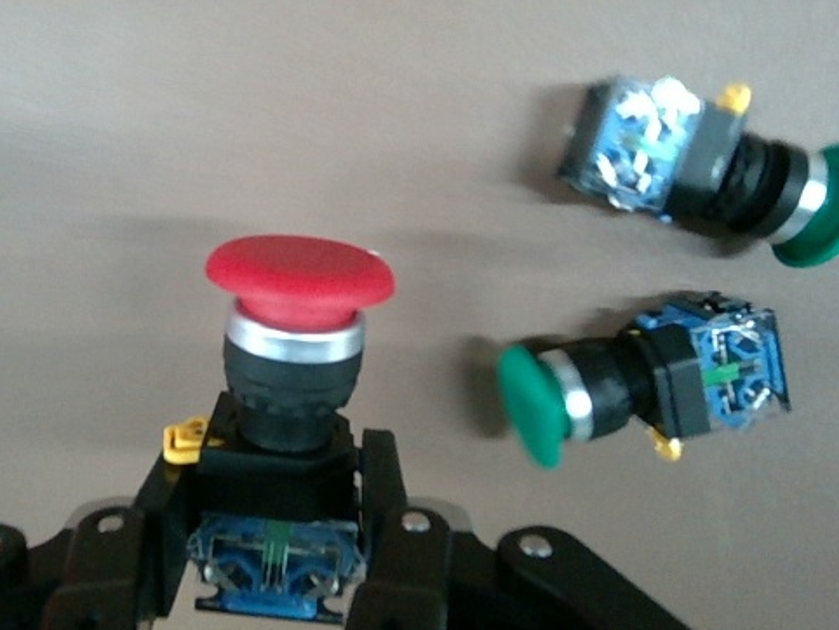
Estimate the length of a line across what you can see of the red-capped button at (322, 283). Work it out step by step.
Actual size ≈ 3.5 cm
Edge pixels: (214, 283), (394, 283)
Size in pixels = 394 − 214 = 180 px
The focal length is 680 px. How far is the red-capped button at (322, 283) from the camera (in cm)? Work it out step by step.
Depth = focal length × actual size / size in pixels = 680 × 3.5 / 180 = 13.2 cm
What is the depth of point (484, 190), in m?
0.219
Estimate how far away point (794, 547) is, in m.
0.234
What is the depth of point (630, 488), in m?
0.233
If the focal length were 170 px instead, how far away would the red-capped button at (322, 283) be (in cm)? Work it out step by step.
Depth = focal length × actual size / size in pixels = 170 × 3.5 / 180 = 3.3 cm
